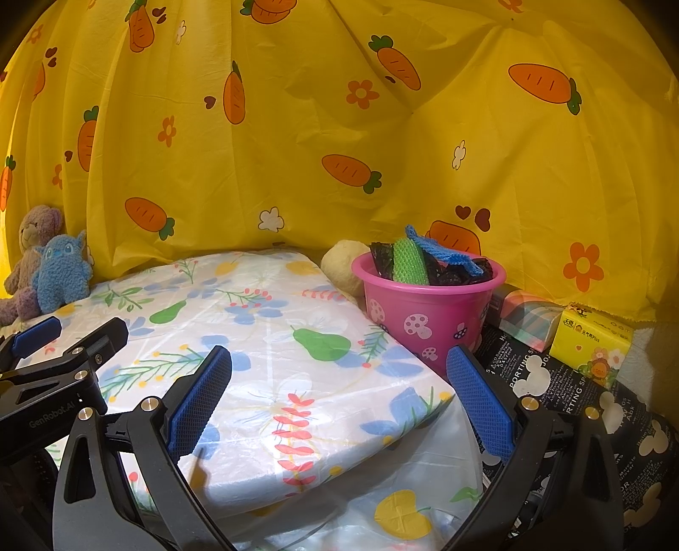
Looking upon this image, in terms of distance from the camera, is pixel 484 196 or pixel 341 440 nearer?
pixel 341 440

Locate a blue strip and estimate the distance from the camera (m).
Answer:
[446, 251], 0.321 m

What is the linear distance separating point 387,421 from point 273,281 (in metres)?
0.36

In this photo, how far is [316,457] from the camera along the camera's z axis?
0.18 m

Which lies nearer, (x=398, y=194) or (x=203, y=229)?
(x=203, y=229)

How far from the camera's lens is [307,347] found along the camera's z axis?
0.32 meters

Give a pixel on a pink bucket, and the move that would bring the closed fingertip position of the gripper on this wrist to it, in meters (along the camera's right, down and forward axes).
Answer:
(428, 309), offset (0.110, 0.002, 0.175)

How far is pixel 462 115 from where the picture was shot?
0.46 m

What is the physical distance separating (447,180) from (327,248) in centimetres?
35.5

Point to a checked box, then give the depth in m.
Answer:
[526, 316], 0.361 m

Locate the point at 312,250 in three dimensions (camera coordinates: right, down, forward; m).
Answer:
(-0.067, -0.073, 0.695)

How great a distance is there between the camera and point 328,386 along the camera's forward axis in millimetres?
258

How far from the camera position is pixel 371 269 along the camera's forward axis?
1.466 feet

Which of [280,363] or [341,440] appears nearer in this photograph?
[341,440]

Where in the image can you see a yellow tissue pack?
(594,339)

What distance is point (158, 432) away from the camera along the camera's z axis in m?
0.05

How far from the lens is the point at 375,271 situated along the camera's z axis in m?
0.46

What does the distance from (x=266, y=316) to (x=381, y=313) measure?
0.18m

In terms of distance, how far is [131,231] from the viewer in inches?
20.85

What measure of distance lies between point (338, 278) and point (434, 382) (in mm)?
375

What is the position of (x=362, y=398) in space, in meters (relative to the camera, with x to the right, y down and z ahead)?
(0.025, 0.120, 0.240)
